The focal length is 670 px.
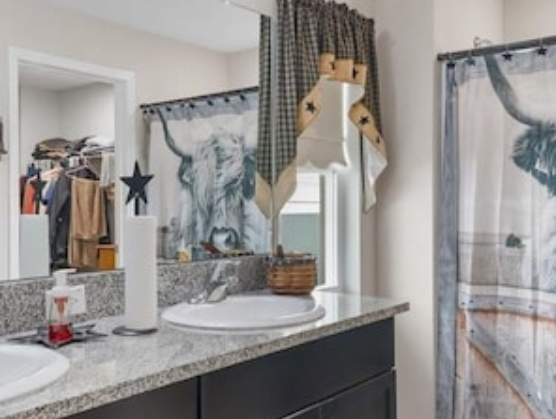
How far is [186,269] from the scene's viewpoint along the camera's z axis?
2.18 metres

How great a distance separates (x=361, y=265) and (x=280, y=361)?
134cm

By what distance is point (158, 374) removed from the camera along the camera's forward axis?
1.29 m

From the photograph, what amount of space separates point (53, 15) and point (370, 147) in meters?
1.54

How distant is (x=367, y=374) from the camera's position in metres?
2.06

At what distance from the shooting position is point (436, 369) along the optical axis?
2970 mm

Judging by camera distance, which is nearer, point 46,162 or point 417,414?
point 46,162

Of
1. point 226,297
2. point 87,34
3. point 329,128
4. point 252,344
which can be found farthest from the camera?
point 329,128

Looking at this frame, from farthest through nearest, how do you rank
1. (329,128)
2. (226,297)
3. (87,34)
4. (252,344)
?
(329,128) → (226,297) → (87,34) → (252,344)

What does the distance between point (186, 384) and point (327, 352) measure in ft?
1.87

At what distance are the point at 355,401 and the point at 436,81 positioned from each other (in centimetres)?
155

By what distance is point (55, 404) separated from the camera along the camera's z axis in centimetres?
108

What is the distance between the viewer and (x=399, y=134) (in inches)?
119

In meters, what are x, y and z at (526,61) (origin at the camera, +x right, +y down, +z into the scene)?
(0.99, -0.60, 2.76)

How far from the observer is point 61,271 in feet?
5.36

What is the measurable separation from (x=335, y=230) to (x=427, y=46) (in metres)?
0.89

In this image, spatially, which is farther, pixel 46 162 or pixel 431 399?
pixel 431 399

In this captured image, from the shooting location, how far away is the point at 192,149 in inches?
87.3

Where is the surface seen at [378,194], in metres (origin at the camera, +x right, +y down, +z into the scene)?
(0.45, -0.07, 3.08)

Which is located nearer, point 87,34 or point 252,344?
point 252,344

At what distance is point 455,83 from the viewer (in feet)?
9.61

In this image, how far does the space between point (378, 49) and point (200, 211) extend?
4.26ft

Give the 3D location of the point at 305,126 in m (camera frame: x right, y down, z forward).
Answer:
(0.10, -0.31, 2.53)
